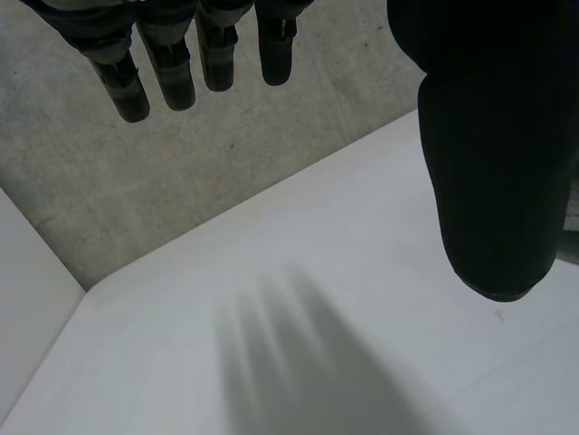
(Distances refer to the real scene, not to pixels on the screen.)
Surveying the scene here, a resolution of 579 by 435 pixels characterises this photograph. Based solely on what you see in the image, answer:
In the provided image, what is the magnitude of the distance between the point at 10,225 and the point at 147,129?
0.836 feet

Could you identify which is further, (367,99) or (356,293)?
(367,99)

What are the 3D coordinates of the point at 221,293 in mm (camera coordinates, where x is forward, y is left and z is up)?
(379, 74, -77)

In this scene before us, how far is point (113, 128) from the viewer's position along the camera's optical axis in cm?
58.9

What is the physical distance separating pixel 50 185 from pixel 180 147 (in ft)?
0.729

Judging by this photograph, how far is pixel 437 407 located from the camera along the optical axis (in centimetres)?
16.7

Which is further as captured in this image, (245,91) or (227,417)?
(245,91)

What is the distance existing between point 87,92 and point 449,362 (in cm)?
62.5

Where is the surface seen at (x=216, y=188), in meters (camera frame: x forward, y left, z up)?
(0.658, 0.136, 0.060)

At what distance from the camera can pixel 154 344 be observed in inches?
13.53

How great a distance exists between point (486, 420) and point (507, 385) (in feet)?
0.066

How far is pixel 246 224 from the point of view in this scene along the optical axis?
54.9cm

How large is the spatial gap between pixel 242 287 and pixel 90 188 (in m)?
0.396

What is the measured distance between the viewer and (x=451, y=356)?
18.8 cm

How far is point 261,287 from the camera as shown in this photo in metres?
0.349

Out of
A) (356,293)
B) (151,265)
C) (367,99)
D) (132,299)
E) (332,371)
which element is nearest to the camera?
(332,371)

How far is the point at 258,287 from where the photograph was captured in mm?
352

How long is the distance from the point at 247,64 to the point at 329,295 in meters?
0.479

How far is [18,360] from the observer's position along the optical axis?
41.9 centimetres

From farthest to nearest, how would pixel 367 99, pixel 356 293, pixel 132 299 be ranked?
pixel 367 99
pixel 132 299
pixel 356 293

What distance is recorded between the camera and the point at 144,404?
0.883 ft

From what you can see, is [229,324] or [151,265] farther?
[151,265]

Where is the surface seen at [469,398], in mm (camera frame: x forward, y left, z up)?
(164, -84, -83)
